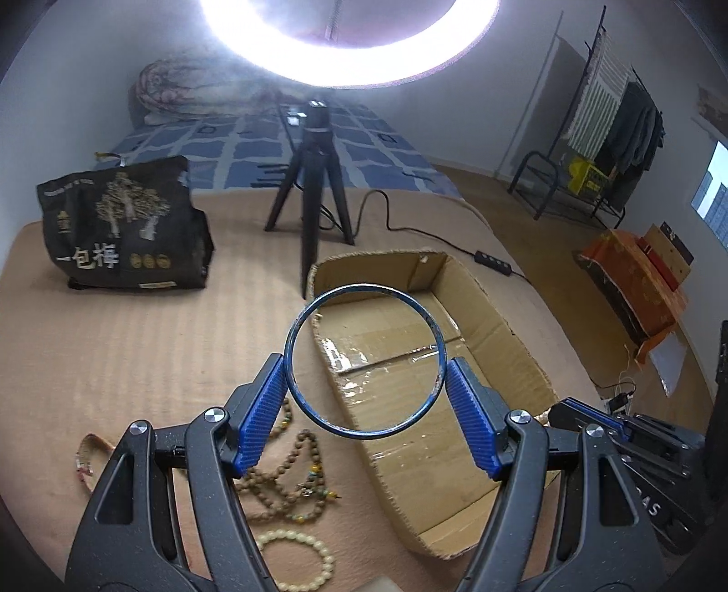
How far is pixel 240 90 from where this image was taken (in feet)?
2.330

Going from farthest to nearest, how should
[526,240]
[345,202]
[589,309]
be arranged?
1. [526,240]
2. [589,309]
3. [345,202]

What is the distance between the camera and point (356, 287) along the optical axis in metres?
0.136

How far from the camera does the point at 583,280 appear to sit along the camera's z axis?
1.199 meters

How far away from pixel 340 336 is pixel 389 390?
7.1 centimetres

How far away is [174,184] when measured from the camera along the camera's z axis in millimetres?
200

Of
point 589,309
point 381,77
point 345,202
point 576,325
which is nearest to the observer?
point 381,77

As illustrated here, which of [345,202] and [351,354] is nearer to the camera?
[351,354]

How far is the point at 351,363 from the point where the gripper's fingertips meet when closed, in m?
0.129

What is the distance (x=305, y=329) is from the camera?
27.5 centimetres

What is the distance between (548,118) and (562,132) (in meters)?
0.415

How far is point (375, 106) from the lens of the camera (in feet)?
4.388

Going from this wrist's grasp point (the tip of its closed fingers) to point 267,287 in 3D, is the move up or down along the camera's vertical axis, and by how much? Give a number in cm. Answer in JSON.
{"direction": "up", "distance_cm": 3.5}

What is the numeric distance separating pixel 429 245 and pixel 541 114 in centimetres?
202.0

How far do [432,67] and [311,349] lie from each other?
0.286 m

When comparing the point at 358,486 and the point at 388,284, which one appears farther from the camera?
the point at 388,284

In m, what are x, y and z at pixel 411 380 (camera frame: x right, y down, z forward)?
(0.044, 0.089, 0.254)

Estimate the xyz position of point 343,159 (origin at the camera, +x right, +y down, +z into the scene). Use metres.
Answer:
(-0.052, -0.307, 0.623)

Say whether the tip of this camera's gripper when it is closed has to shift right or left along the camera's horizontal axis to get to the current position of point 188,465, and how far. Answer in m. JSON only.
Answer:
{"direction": "left", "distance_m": 0.044}

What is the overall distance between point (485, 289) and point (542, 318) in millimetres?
112

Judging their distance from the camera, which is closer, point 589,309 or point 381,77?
point 381,77

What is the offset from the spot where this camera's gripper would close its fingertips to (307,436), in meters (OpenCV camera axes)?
(-0.044, 0.080, 0.060)

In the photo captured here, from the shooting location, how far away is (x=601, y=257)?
3.748 ft

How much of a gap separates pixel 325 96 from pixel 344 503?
0.353 metres

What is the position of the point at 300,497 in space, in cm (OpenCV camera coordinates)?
(-4.9, 15.9, 16.5)

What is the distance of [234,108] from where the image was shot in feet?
2.468

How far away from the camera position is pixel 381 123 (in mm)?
1002
